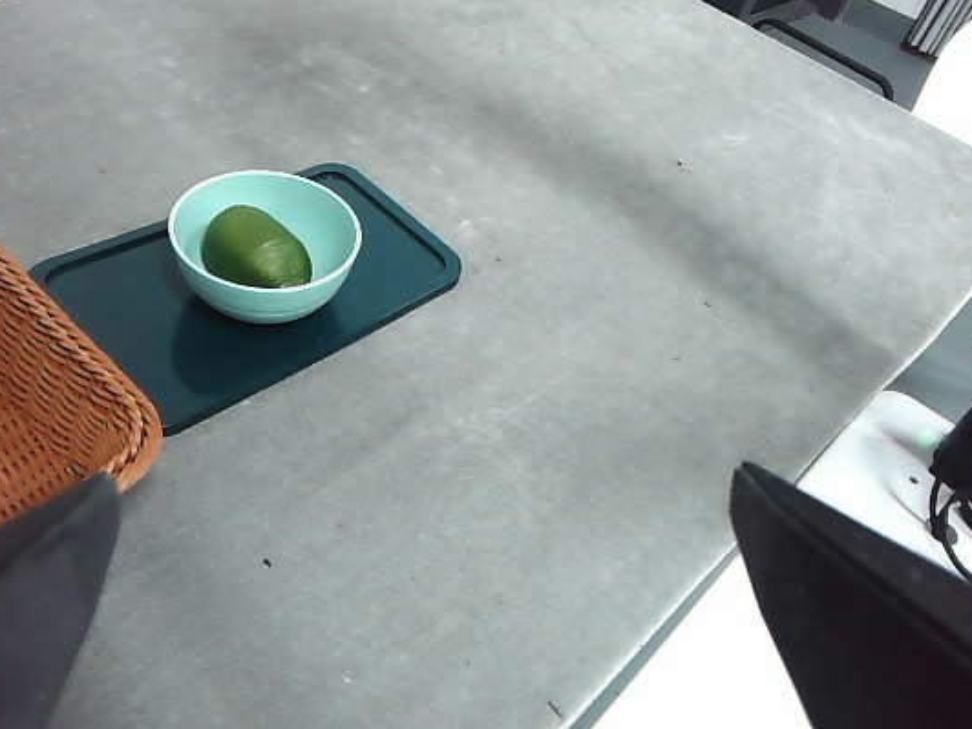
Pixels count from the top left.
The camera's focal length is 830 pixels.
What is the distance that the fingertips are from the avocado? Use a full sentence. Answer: The separation between the fingertips and the avocado measures 43.1 cm.
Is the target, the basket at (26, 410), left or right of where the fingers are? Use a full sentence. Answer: With the gripper as reference, the basket sits to the left.
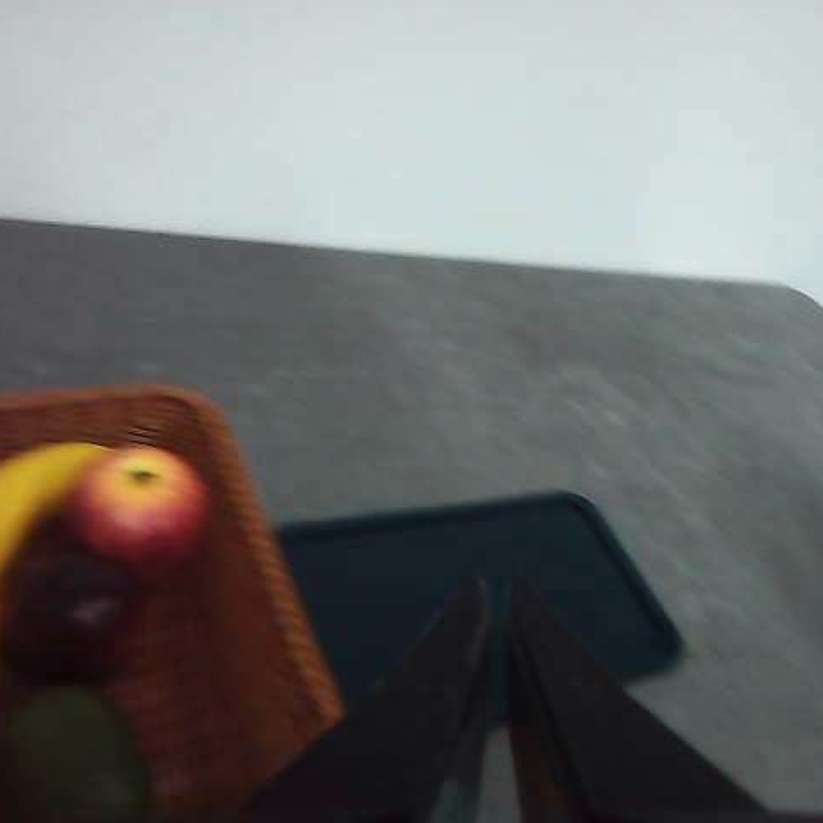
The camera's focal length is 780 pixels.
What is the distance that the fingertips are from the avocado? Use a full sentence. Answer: The separation between the fingertips and the avocado measures 27.3 cm.
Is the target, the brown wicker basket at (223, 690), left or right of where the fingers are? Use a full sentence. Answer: With the gripper as reference, the brown wicker basket sits to the left.
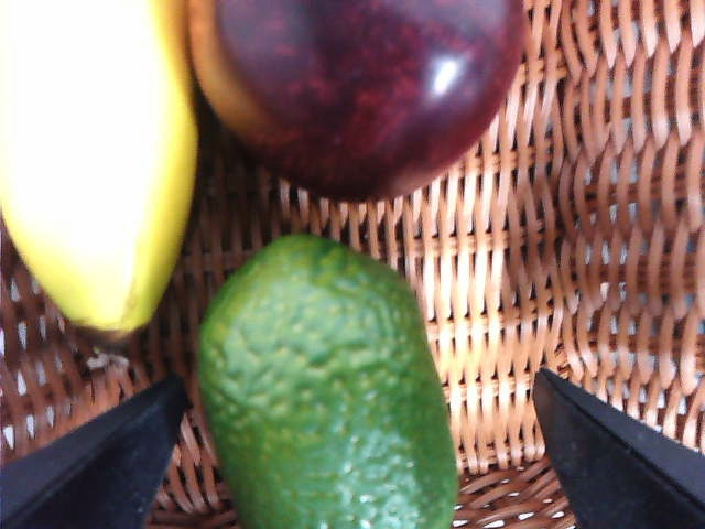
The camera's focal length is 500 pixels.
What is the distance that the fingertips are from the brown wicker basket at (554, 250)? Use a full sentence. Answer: The separation between the fingertips and the brown wicker basket measures 7.3 cm.
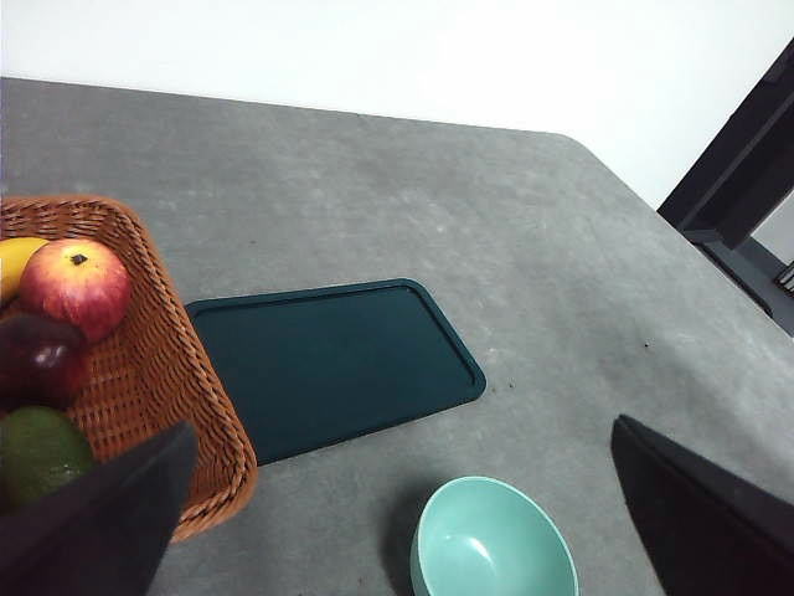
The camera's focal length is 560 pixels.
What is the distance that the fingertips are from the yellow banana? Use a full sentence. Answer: The separation between the fingertips and the yellow banana measures 41.0 cm.
